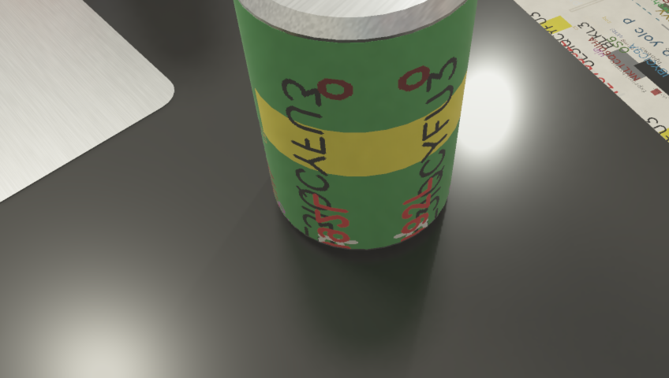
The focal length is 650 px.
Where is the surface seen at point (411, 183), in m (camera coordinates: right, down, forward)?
(0.026, -0.002, 0.221)

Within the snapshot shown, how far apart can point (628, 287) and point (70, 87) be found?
0.870 feet

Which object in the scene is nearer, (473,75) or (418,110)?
(418,110)

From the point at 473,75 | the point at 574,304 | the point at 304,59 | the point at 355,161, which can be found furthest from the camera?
the point at 473,75

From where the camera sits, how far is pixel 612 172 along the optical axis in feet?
0.88

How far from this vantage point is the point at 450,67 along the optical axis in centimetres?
19.0

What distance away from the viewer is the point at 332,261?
25.0 cm

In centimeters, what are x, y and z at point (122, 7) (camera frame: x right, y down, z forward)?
(-11.7, -10.0, 35.6)

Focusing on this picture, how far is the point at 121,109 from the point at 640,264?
0.23 m

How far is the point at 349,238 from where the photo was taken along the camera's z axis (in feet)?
0.79

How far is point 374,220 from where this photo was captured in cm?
23.2

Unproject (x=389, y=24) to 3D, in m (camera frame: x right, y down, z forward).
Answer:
(0.014, -0.043, 0.167)

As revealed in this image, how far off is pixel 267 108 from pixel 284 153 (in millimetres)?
19

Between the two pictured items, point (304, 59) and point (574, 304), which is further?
point (574, 304)

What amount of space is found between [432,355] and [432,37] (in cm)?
11.1

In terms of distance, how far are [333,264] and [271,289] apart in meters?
0.03

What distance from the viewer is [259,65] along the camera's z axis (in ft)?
0.63

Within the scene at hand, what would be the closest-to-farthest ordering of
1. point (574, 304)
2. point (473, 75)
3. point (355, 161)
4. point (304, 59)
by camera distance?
point (304, 59)
point (355, 161)
point (574, 304)
point (473, 75)

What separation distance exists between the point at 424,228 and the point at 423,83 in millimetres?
81

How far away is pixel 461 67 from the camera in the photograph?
19.8 centimetres

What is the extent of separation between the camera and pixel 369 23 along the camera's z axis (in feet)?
0.55

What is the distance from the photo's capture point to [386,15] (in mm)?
166
